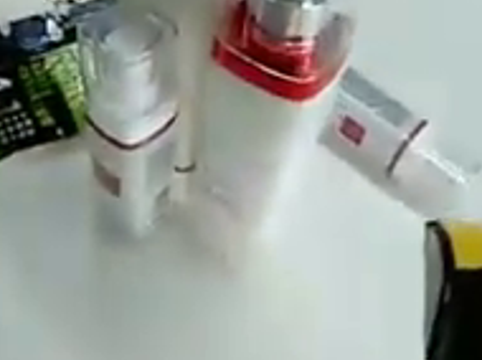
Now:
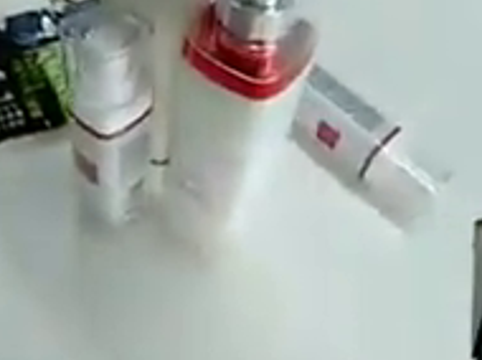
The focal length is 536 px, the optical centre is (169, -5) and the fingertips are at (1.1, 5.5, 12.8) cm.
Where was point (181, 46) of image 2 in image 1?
[209, 46]
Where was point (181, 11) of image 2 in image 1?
[206, 9]
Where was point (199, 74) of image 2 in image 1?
[230, 75]
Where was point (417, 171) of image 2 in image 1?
[445, 163]
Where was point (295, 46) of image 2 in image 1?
[333, 42]
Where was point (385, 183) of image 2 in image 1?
[413, 178]
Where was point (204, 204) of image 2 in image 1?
[232, 211]
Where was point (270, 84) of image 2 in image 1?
[308, 84]
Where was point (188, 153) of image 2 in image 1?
[216, 158]
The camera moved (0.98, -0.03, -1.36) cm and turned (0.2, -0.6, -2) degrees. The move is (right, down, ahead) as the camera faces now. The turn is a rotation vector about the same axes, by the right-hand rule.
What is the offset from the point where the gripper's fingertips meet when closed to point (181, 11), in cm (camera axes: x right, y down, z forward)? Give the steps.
Match in image 1: (206, 9)
Lens distortion: small
Corrected for the turn = (206, 9) rotated by (-0.2, 0.6, 2) degrees = (211, 12)
Shift in x = 211 - 181 = 30 px
Pixels from centre = 211 - 169 = 42 px
Depth = (focal length * move right - pixels from centre * move ahead) / shift = (536 * 0.98 - 42 * (-1.36)) / 30 = (525.28 - (-57.12)) / 30 = 582.4 / 30 = 19.4 cm
Right of the camera = (x - centre x) * depth / focal length = (181 - 169) * 19.4 / 536 = 0.4 cm
Down from the camera = (y - centre y) * depth / focal length = (11 - (-5)) * 19.4 / 536 = 0.6 cm
From the fingertips = (right, down, depth) - fingertips = (0.4, 0.6, 19.4) - (1.1, 5.5, 12.8) = (-0.7, -4.9, 6.6) cm
If I closed now, would that point be between the fingertips? no
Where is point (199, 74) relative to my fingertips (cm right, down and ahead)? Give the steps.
Match in image 1: (230, 75)
Lens distortion: small
Corrected for the turn = (230, 75) rotated by (-0.2, 0.6, 2) degrees = (233, 79)
Shift in x = 233 - 199 = 34 px
Pixels from centre = 233 - 169 = 64 px
Depth = (focal length * move right - pixels from centre * move ahead) / shift = (536 * 0.98 - 64 * (-1.36)) / 34 = (525.28 - (-87.04)) / 34 = 612.32 / 34 = 18.0 cm
Right of the camera = (x - centre x) * depth / focal length = (199 - 169) * 18.0 / 536 = 1.0 cm
Down from the camera = (y - centre y) * depth / focal length = (74 - (-5)) * 18.0 / 536 = 2.7 cm
From the fingertips = (right, down, depth) - fingertips = (1.0, 2.7, 18.0) - (1.1, 5.5, 12.8) = (-0.1, -2.8, 5.2) cm
If I closed now, would that point be between the fingertips? no
